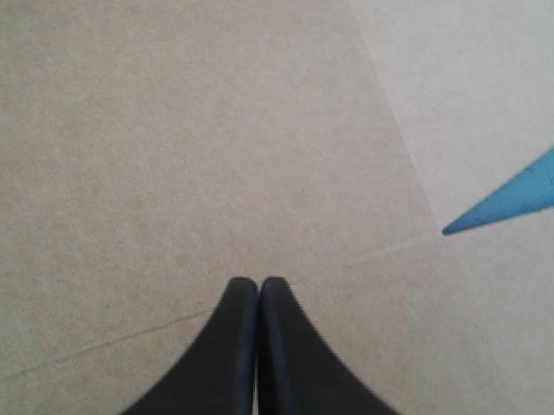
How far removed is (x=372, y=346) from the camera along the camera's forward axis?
25.1 centimetres

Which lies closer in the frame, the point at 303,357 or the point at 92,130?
the point at 303,357

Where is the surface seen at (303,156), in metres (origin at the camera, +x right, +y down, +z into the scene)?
(0.013, -0.026, 0.261)

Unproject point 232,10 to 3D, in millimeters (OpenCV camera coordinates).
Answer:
(-23, -104, 271)

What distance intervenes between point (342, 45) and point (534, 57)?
0.091m

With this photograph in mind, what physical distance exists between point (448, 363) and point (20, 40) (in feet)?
0.888

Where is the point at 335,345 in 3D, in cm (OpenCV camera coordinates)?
(2.7, 6.4, 25.2)

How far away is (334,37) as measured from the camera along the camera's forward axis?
266 millimetres

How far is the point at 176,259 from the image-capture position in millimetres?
261

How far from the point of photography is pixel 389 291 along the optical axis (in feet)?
0.830

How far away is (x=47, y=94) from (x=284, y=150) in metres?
0.130

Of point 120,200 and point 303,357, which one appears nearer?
point 303,357

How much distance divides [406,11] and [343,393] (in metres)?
0.232

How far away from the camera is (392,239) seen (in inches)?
10.03

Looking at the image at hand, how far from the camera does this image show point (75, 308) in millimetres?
261

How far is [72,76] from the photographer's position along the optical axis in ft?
0.897

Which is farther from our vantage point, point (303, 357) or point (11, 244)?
point (11, 244)

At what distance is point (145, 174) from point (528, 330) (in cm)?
19.4

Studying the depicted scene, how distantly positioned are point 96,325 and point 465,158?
7.73 inches

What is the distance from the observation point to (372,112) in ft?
0.858

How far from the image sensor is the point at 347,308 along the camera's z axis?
0.831 ft
